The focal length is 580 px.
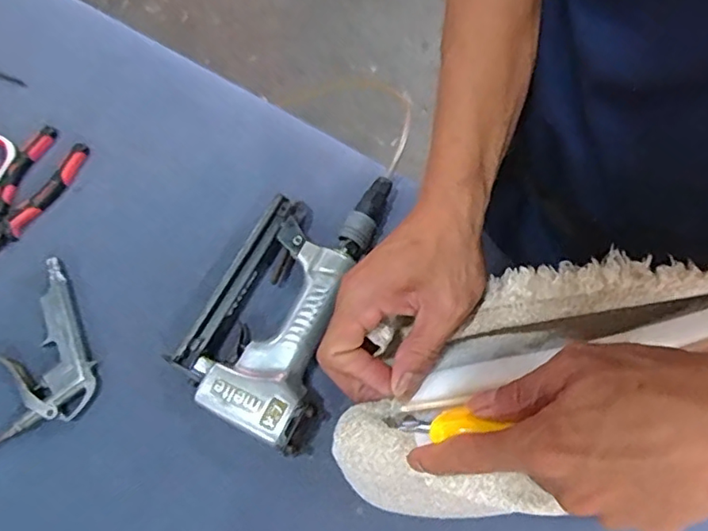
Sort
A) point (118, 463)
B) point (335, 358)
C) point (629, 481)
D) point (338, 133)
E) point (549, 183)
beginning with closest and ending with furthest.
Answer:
1. point (629, 481)
2. point (335, 358)
3. point (549, 183)
4. point (118, 463)
5. point (338, 133)

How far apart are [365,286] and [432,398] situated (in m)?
0.076

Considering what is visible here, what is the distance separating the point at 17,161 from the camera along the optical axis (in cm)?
57.1

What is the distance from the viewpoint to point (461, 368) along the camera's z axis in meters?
0.336

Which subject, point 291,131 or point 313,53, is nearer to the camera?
point 291,131

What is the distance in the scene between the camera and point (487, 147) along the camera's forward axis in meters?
0.345

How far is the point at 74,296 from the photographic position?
52.4cm

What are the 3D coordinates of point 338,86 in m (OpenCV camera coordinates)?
(-0.035, -0.448, 1.498)

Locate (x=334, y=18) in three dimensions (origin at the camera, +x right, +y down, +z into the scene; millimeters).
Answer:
(-46, -636, 1547)

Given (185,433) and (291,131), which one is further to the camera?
(291,131)

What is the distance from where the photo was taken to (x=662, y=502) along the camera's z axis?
0.228 metres

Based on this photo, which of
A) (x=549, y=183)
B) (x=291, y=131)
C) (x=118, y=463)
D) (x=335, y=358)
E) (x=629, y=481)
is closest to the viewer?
(x=629, y=481)

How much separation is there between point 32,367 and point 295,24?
1257 millimetres

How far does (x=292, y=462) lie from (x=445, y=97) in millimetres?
319

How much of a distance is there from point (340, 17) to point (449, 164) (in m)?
1.335

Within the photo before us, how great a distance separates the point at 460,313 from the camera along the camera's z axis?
320mm

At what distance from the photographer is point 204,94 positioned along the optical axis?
0.622m

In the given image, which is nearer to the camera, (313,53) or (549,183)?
(549,183)

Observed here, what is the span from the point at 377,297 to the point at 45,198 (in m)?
0.388

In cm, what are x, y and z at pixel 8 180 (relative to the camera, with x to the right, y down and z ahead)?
(-32.1, -7.8, 56.7)

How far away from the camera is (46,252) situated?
1.794 feet

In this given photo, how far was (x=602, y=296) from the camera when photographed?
32.1 centimetres

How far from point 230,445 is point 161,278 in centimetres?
16.3
